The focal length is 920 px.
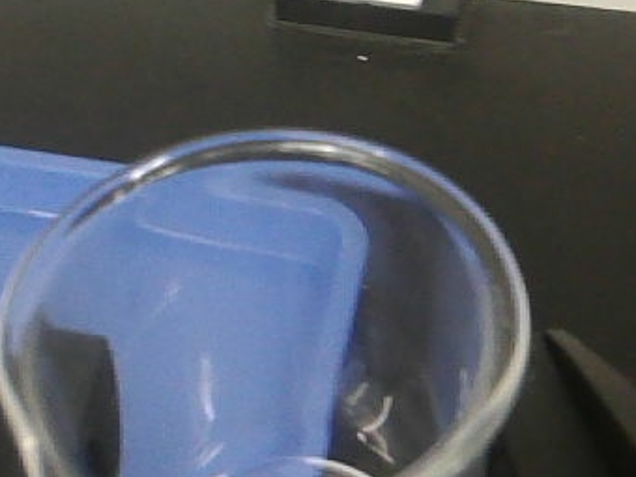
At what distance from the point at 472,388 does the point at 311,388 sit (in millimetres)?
292

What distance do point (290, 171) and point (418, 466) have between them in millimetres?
48

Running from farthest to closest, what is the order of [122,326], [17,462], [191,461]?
[191,461] → [122,326] → [17,462]

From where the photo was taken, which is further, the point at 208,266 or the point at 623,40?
the point at 623,40

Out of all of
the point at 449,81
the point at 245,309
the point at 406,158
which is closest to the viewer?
the point at 245,309

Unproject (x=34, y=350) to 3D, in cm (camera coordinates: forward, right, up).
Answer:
(10.2, -3.1, -1.2)

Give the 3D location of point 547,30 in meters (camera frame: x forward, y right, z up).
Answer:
(0.738, 0.183, 0.166)

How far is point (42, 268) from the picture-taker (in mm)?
111

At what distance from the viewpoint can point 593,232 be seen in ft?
1.81

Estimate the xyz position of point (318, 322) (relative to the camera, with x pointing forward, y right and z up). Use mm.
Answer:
(441, 0, -39)

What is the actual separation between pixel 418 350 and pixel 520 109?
556 mm

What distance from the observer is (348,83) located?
0.67 m

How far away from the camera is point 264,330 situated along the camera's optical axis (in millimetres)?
442

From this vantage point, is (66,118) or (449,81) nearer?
(66,118)

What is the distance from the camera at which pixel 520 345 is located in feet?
0.33

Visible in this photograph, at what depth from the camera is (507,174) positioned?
0.59m

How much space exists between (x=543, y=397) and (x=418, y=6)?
2.115 ft

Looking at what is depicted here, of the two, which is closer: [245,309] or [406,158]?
[245,309]

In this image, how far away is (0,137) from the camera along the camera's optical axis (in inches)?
24.10

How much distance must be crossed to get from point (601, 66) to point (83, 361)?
650 millimetres

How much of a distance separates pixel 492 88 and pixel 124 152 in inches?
10.59

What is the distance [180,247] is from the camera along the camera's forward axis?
0.13 m

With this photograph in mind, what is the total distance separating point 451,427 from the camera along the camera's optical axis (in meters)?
0.10
